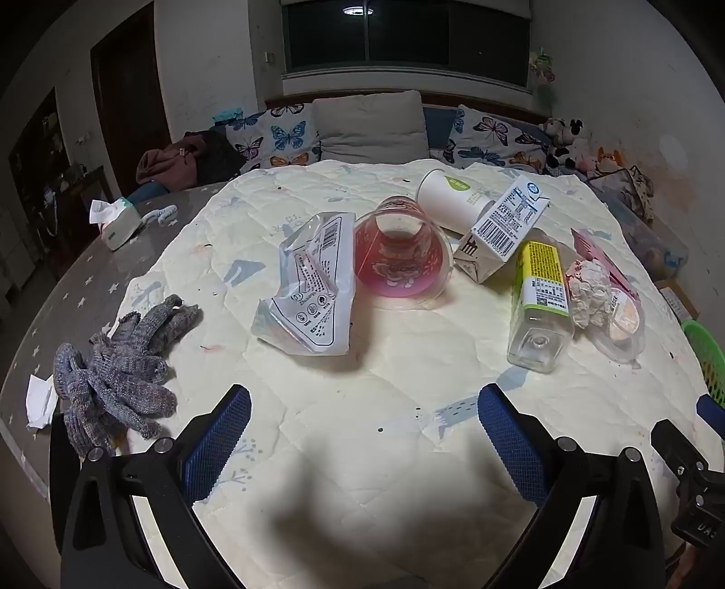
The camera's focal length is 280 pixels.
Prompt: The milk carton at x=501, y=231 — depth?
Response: 212 millimetres.

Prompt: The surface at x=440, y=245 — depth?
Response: 215 millimetres.

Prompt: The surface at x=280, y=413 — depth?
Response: 181 millimetres.

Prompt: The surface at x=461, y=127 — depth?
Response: 1231 millimetres.

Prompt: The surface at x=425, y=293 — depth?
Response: 248 millimetres.

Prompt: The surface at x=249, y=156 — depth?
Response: 1364 millimetres.

